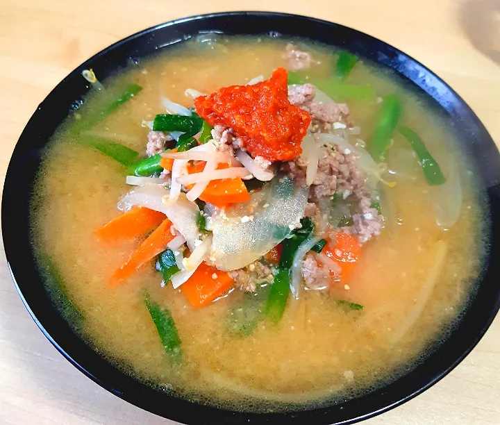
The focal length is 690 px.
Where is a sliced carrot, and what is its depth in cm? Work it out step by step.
Position in the image: (130, 224)
Opposite edges: (97, 235), (164, 214)
Apparent span = sqrt((164 - 97)**2 + (235 - 214)**2) = 70 px
True span ~ 2.8 cm
Distance from the camera = focal length * true span / apparent span = 690 * 2.8 / 70 = 27.6 cm
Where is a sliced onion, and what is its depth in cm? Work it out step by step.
Position in the image: (260, 226)
Opposite edges: (213, 261), (305, 187)
Apparent span = sqrt((305 - 213)**2 + (261 - 187)**2) = 118 px
True span ~ 4.5 cm
Distance from the camera = focal length * true span / apparent span = 690 * 4.5 / 118 = 26.3 cm
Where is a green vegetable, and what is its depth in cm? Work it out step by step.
Position in the image: (285, 271)
Opposite edges: (271, 320), (305, 217)
Apparent span = sqrt((305 - 271)**2 + (320 - 217)**2) = 108 px
True span ~ 4.2 cm
Distance from the camera = focal length * true span / apparent span = 690 * 4.2 / 108 = 26.8 cm
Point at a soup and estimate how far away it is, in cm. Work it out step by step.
Position in the image: (257, 222)
Opposite edges: (35, 201), (483, 246)
Apparent span = sqrt((483 - 35)**2 + (246 - 201)**2) = 450 px
True span ~ 17.7 cm
Distance from the camera = focal length * true span / apparent span = 690 * 17.7 / 450 = 27.1 cm
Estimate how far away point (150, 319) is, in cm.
26.0
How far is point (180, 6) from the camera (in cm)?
39.0
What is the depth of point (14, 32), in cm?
36.7
